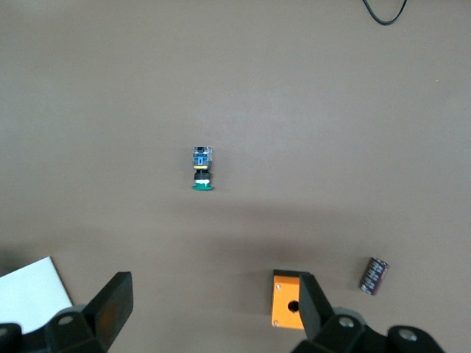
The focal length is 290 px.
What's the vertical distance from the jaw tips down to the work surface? The tips are 38 centimetres up.
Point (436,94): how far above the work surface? It's 0 centimetres up.
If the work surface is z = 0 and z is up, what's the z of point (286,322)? Its height is 6 centimetres.
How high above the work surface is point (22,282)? It's 8 centimetres up.
